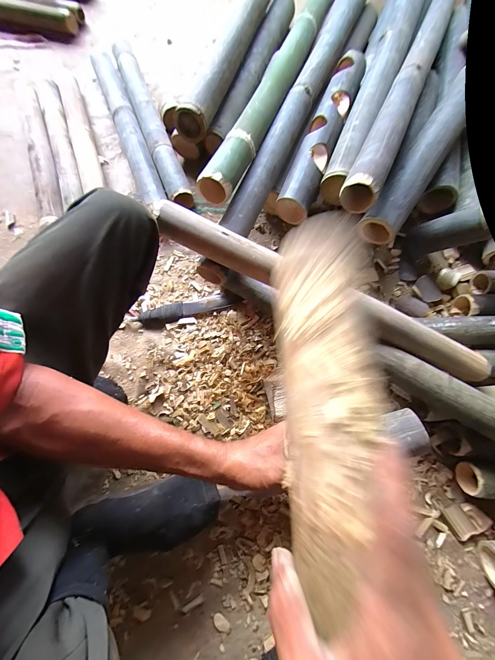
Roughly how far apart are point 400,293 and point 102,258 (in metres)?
0.618

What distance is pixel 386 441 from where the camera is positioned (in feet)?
1.337

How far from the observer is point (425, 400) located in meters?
0.444

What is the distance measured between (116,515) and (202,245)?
1.433ft

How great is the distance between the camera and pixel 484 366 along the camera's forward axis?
46.2 centimetres

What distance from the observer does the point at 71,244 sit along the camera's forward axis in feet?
1.029

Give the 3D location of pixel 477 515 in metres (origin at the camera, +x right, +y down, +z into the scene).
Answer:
(0.432, 0.349, 0.478)

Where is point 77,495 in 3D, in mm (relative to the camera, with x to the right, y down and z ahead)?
(-321, 314, 480)

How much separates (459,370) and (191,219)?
54.9cm

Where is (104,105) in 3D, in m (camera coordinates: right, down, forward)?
(-0.451, -0.707, 0.799)

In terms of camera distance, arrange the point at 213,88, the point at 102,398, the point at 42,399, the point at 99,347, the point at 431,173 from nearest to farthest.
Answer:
the point at 42,399 → the point at 102,398 → the point at 99,347 → the point at 431,173 → the point at 213,88

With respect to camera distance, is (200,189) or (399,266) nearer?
(200,189)

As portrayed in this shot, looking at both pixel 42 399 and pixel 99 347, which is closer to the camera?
pixel 42 399

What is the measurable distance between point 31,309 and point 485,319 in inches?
30.25

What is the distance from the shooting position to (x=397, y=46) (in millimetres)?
619

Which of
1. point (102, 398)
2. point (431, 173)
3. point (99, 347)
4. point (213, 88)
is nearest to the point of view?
point (102, 398)

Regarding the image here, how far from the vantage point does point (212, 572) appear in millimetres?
466

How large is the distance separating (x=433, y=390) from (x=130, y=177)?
871 millimetres

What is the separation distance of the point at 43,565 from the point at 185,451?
16.5 cm

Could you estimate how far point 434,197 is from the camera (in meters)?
0.608

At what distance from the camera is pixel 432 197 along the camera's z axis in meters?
0.607

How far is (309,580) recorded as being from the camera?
15.1cm
